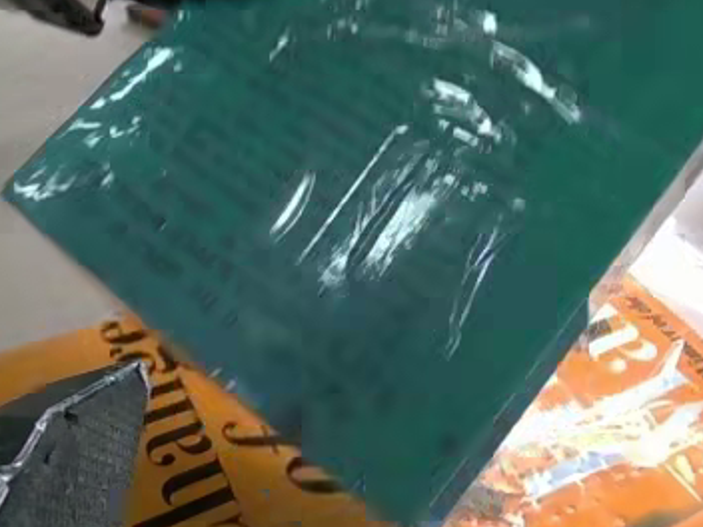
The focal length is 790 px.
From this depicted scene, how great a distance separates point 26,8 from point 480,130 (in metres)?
0.186

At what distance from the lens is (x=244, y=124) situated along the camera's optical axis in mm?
227

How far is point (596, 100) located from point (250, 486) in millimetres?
146

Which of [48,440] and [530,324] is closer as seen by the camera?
[48,440]

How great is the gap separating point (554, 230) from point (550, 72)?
45 mm

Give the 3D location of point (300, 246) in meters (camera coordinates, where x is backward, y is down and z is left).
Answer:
(-0.206, -0.004, 0.013)

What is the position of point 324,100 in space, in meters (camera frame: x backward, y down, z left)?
(-0.223, -0.045, 0.007)

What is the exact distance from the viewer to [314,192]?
0.212 metres

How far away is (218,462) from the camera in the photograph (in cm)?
24.3

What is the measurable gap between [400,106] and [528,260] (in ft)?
0.188

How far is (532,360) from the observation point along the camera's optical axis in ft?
0.591

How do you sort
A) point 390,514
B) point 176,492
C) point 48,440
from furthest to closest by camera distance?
point 176,492, point 390,514, point 48,440

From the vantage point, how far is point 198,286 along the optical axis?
0.684 ft

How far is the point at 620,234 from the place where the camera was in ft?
0.613

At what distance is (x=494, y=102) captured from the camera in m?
0.208

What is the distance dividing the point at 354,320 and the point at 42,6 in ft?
0.589

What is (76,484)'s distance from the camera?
80mm

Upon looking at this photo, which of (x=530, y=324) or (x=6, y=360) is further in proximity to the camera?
(x=6, y=360)

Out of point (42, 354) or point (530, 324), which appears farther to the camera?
point (42, 354)

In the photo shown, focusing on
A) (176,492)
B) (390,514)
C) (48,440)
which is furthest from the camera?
(176,492)

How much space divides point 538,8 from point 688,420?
13.6 cm

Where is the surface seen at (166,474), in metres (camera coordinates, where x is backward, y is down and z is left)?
(-0.240, 0.065, 0.057)

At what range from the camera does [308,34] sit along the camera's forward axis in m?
0.234
